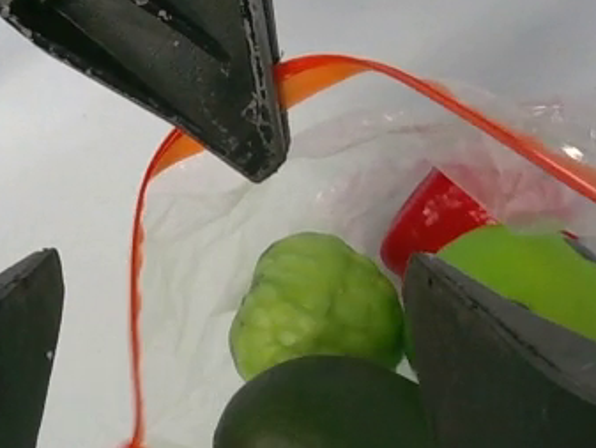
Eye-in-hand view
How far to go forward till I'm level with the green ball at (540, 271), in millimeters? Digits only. 60
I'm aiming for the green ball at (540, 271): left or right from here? right
